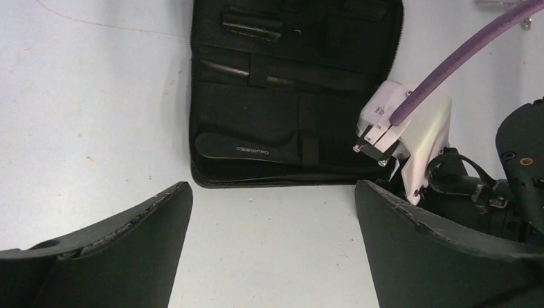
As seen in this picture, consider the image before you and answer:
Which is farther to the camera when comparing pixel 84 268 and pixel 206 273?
pixel 206 273

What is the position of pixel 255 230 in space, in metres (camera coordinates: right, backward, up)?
(-0.016, -0.279, -0.072)

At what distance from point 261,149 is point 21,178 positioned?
6.88 inches

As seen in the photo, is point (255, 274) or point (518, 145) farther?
point (255, 274)

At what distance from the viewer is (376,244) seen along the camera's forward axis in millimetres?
120

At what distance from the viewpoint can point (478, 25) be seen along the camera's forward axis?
0.422 metres

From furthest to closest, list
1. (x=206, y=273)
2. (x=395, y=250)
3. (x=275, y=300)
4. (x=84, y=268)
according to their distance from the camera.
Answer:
(x=275, y=300) → (x=206, y=273) → (x=395, y=250) → (x=84, y=268)

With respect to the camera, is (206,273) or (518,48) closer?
(206,273)

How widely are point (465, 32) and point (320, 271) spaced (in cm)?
38.1

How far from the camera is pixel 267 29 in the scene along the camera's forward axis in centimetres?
26.5

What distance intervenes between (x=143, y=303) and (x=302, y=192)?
0.216 metres

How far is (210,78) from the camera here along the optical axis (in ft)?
0.834

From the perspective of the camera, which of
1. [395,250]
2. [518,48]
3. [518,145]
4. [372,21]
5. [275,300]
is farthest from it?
[518,48]

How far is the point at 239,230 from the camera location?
0.893ft

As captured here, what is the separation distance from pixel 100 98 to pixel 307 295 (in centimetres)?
26.1

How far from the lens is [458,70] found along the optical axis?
403 mm

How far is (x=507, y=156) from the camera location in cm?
13.5

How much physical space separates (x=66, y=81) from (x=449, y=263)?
255mm

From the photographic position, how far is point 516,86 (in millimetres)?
463

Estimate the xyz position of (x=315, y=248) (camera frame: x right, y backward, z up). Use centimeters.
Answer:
(4.5, -30.6, -9.7)

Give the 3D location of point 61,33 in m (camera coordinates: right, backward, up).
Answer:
(-0.154, -0.216, 0.088)

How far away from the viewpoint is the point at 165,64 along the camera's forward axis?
246 millimetres

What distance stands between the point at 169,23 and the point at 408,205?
0.763ft
